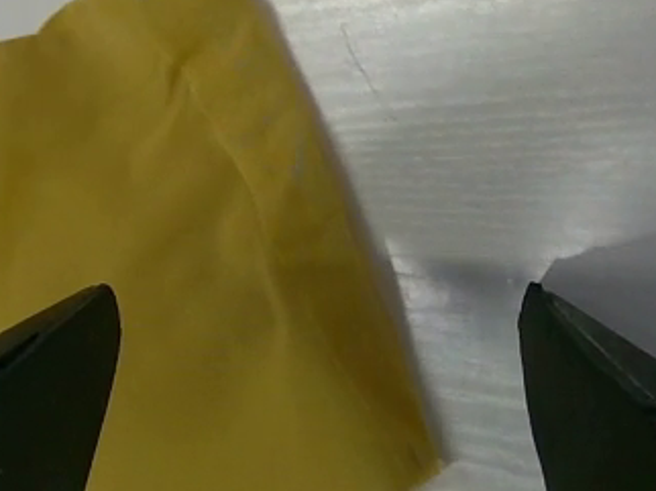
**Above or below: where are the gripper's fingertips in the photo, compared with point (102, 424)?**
Above

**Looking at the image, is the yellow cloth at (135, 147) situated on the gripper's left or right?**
Left

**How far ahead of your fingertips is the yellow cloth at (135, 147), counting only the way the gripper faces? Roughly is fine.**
2 inches

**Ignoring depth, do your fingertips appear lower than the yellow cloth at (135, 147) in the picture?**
Yes

